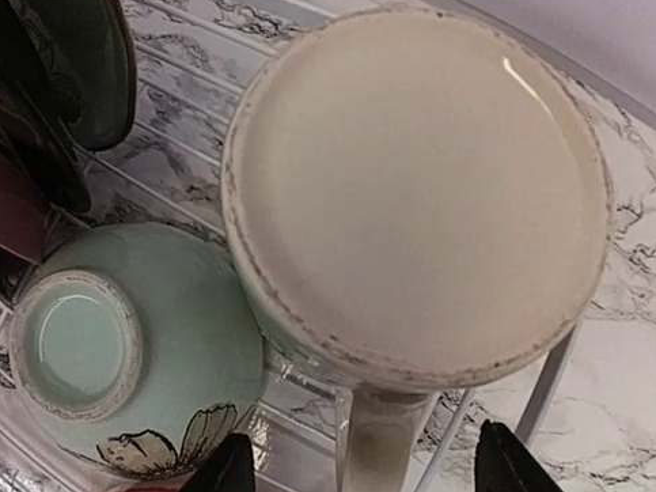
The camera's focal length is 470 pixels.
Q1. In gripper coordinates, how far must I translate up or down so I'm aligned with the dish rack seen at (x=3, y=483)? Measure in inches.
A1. 5.0 down

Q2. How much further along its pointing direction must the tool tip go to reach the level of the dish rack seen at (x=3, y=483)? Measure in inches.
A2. 1.5

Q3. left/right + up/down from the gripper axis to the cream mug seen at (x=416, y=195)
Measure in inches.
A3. 0.4 right and 2.2 up

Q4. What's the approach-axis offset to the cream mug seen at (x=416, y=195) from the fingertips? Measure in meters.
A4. 0.011

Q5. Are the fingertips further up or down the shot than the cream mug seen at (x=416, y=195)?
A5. down

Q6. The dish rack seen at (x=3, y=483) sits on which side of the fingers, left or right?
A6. left

